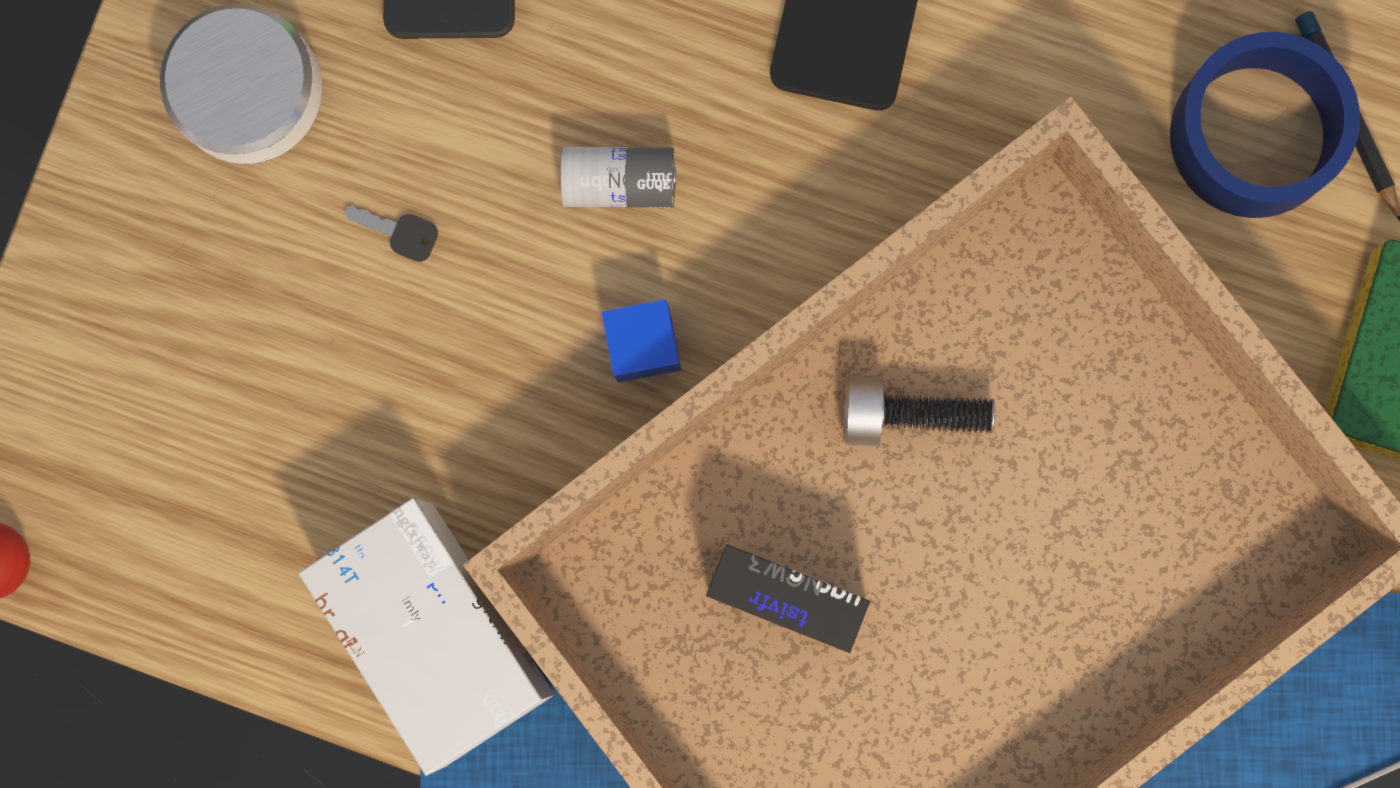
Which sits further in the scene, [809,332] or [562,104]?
[562,104]

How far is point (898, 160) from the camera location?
1260 millimetres

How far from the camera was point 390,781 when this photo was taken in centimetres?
186.9

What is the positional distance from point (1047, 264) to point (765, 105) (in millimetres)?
180

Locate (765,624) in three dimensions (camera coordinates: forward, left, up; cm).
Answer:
(123.3, -3.6, -12.6)

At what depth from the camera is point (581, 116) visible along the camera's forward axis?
127.0cm

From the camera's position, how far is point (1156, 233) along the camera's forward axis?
1.172 meters

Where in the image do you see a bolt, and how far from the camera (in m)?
(881,411), 1.203 m

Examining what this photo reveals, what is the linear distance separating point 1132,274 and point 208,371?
1.693 ft

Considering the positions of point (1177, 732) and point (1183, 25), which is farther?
point (1183, 25)

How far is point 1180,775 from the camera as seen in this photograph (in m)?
1.219

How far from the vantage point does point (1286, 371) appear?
1.163 metres

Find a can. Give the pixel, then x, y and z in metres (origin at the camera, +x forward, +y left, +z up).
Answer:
[241, 83], at (1.243, 0.252, 0.171)

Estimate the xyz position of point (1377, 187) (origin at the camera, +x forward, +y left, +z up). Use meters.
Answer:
(1.241, -0.372, 0.113)

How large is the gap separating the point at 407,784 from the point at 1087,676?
2.641 ft

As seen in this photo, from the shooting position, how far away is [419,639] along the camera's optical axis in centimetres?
117.4

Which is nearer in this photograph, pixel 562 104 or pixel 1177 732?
pixel 1177 732

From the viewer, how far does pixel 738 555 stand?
3.833ft

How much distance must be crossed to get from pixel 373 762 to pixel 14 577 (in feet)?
2.242
